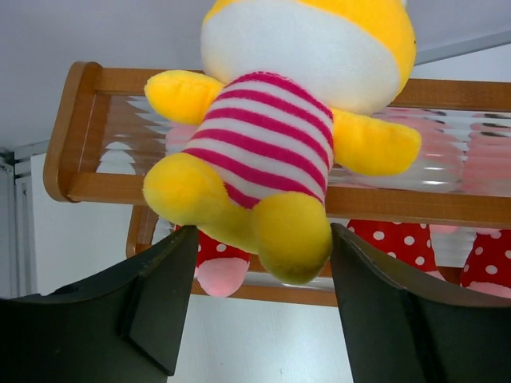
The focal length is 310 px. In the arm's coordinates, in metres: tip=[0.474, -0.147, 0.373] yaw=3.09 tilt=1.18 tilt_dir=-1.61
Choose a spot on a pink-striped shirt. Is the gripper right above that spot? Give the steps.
Pink-striped shirt: at (271, 144)
Going straight down, the gripper lands at: (261, 232)
Gap right in the image ≈ 0.005 m
Gap up in the image ≈ 0.035 m
Image right, in the arm's axes = (cos(yaw), sin(yaw)) = (cos(3.09), sin(3.09)) = (-0.999, 0.052)
Image up, in the arm's axes = (-sin(yaw), cos(yaw)) = (-0.052, -0.999)
Move = gap right × image right + gap up × image up = 0.005 × (-0.999, 0.052) + 0.035 × (-0.052, -0.999) = (-0.007, -0.035) m
Goal = tip + move = (0.474, -0.147) + (-0.007, -0.035) = (0.467, -0.182) m
Distance to move = √((-0.007)² + (-0.035)²) = 0.036 m
Lined up (within 0.02 m)? 0.036 ≥ 0.02, so no
